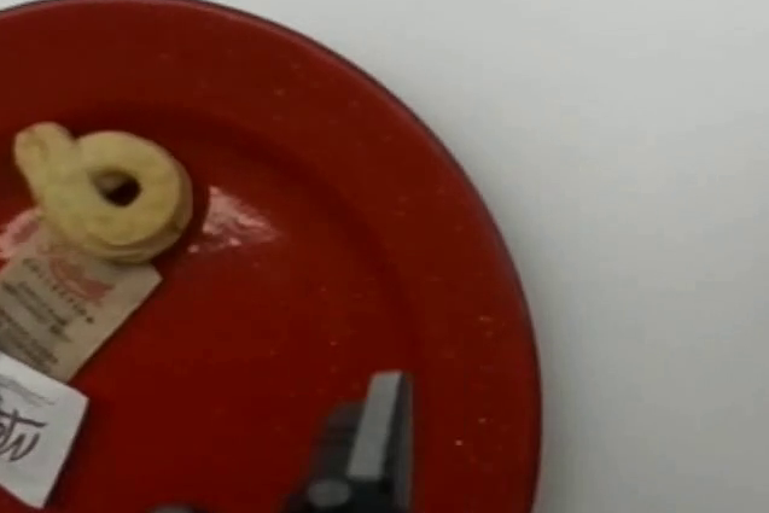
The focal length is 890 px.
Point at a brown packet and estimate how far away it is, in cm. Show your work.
Location: (60, 312)
Opposite edges: (12, 256), (103, 342)
Apparent size = √((103 − 12)² + (342 − 256)²) = 125 px
Physical size ≈ 4.2 cm
Depth = focal length × physical size ÷ apparent size = 890 × 4.2 ÷ 125 = 29.9 cm
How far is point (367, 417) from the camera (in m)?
0.140
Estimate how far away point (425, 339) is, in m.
0.280
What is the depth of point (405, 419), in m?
0.143
